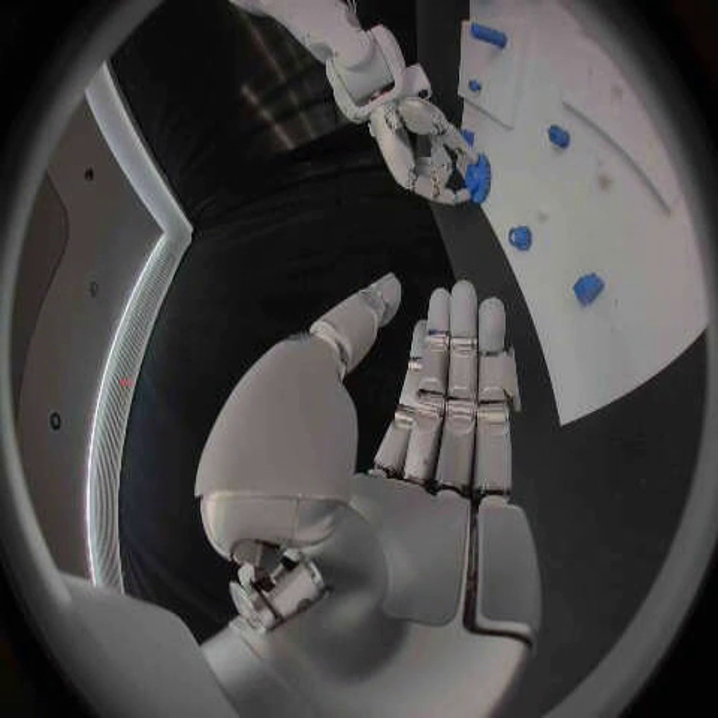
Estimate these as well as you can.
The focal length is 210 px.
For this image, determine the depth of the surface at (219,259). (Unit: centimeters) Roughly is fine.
about 99 centimeters

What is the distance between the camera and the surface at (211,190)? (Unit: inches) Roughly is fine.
about 40 inches

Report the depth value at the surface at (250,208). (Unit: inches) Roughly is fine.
about 46 inches

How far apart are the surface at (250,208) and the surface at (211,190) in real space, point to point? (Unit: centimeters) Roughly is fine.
about 34 centimeters

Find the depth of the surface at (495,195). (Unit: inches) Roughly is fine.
about 8 inches

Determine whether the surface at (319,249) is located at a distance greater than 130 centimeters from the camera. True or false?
false

